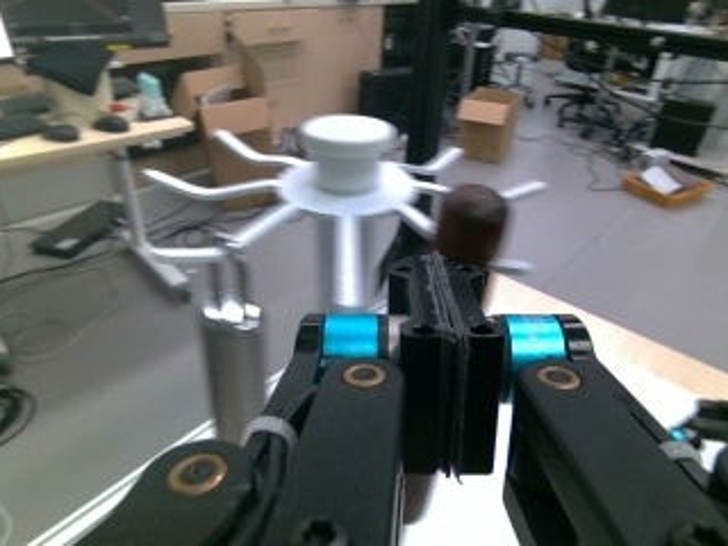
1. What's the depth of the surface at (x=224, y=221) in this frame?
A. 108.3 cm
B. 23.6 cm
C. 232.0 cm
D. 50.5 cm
C
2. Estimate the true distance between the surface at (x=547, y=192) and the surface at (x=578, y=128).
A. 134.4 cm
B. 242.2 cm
A
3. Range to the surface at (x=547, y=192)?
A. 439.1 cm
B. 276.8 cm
B
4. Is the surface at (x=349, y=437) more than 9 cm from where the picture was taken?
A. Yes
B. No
B
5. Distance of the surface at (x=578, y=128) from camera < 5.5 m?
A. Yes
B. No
A
